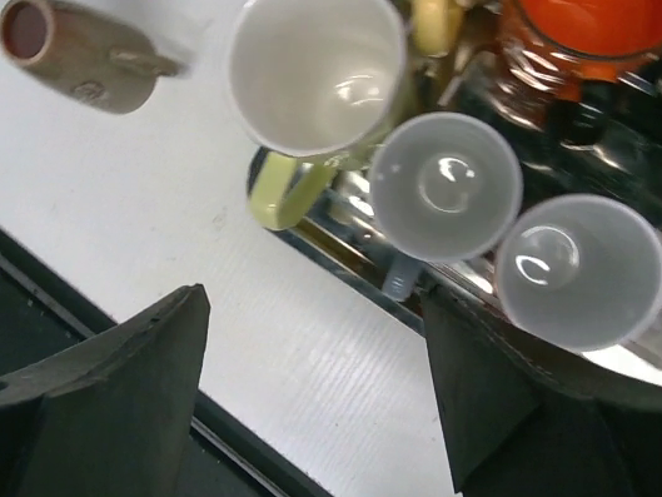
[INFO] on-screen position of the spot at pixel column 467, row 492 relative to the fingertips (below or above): below
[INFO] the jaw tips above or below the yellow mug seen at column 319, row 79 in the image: below
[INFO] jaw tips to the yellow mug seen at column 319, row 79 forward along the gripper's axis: 17 cm
